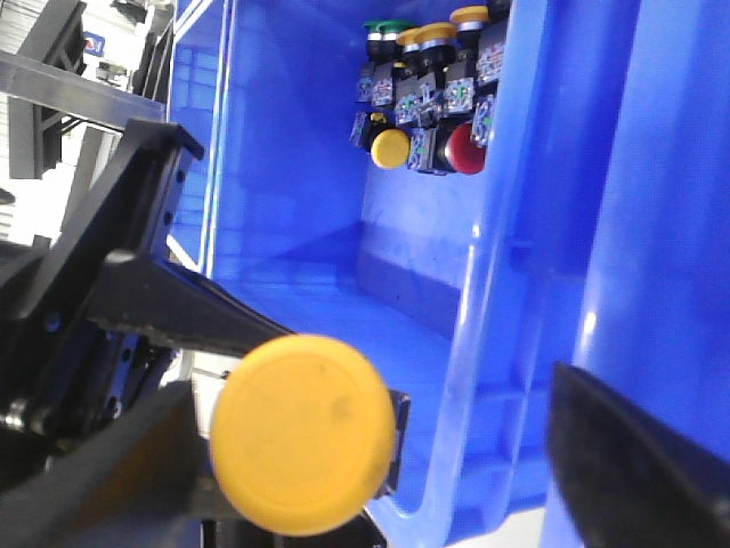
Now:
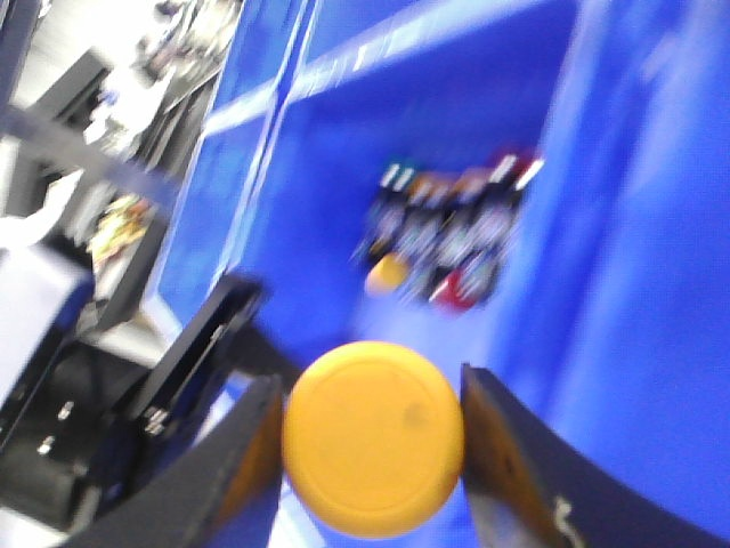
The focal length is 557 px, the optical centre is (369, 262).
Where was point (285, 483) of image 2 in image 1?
on the gripper
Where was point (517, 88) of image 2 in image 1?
out of view
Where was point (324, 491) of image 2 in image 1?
moved
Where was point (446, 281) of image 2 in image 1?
[451, 143]
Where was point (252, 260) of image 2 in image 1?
[237, 160]
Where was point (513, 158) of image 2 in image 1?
out of view
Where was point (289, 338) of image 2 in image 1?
[293, 241]
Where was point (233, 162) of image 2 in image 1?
[210, 65]
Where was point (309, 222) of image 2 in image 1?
[293, 108]
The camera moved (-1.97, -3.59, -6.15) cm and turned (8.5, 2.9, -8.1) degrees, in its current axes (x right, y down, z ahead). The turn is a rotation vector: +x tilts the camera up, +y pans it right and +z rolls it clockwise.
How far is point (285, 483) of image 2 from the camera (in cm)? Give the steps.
In image 1: it moves with the camera, so can't triangulate
Depth ≈ 8.3 cm
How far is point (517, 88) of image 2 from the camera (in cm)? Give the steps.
In image 1: out of view, so can't triangulate
Depth ≈ 35.9 cm
